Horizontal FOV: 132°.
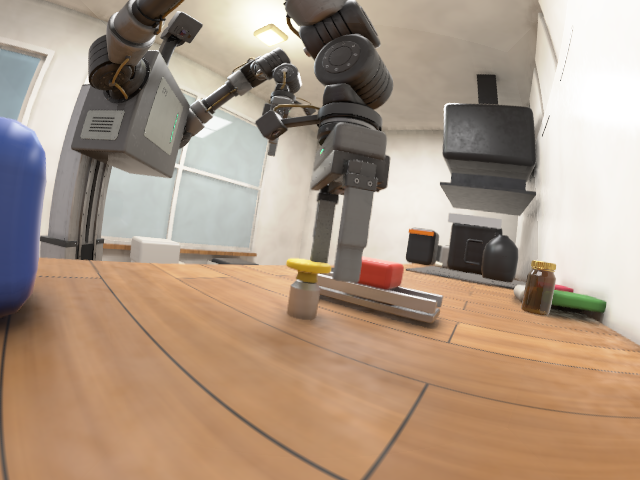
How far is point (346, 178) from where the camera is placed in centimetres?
20.7

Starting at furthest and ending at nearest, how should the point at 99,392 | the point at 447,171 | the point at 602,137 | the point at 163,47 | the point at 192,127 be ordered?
the point at 447,171 → the point at 192,127 → the point at 163,47 → the point at 602,137 → the point at 99,392

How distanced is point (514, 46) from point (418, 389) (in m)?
2.433

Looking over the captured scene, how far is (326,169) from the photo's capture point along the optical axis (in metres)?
0.241

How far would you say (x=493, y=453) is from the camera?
9.4 centimetres

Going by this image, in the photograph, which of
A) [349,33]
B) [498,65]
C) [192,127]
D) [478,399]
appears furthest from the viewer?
[498,65]

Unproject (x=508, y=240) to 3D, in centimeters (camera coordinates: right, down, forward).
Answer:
(102.4, 0.3, 126.7)

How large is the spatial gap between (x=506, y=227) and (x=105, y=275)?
3.523 meters

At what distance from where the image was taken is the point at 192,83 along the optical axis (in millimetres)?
2414

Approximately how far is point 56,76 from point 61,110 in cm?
32.5

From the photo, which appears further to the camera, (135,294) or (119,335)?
(135,294)

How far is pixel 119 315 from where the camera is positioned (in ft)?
0.652

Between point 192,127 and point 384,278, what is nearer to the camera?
point 384,278

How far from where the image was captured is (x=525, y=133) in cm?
146.5

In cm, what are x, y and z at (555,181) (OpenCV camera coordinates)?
(114.3, -28.4, 98.3)

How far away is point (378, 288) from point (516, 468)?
30.6 centimetres

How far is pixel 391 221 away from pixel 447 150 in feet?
6.091

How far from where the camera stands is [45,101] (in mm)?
1246

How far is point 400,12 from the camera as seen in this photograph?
1.443 metres

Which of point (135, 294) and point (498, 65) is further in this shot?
point (498, 65)

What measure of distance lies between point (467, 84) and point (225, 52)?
2.382 meters

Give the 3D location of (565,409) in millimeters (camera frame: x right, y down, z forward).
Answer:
(182, 126, 120)

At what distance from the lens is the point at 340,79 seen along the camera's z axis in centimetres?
24.3
